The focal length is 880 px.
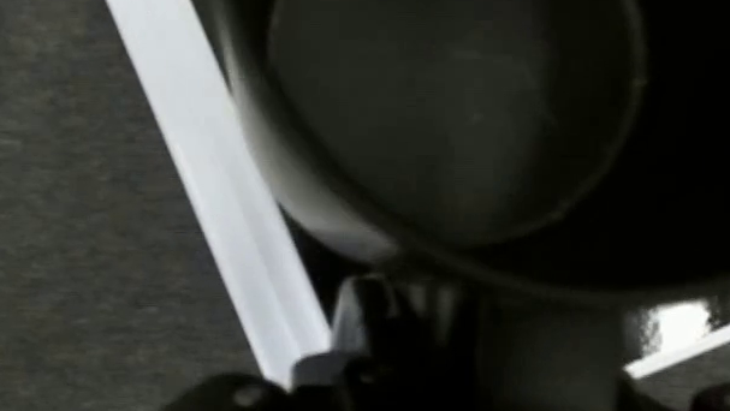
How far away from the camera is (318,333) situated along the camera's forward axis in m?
0.195

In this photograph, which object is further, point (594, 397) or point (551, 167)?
point (551, 167)

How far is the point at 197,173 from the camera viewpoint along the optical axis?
0.658ft

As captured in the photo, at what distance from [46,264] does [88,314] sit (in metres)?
0.016

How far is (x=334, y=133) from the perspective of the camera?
0.167m

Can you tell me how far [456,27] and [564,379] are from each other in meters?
0.077

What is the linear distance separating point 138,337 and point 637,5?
0.429ft

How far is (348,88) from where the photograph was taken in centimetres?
16.6

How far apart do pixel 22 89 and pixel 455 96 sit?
0.110 meters

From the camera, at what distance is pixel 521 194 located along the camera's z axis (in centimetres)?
16.7

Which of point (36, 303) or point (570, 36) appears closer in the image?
point (570, 36)

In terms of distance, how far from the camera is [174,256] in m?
0.210

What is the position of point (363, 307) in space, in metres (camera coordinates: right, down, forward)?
(0.000, 0.018, 0.156)

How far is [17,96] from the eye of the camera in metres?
0.211

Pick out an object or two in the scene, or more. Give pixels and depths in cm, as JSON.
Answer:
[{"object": "mug", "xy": [593, 48], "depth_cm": 16.4}]

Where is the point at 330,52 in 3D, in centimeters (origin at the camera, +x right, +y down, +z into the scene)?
(-0.7, -2.8, 16.5)

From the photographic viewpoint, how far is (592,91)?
16.5cm

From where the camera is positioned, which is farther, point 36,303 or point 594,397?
point 36,303
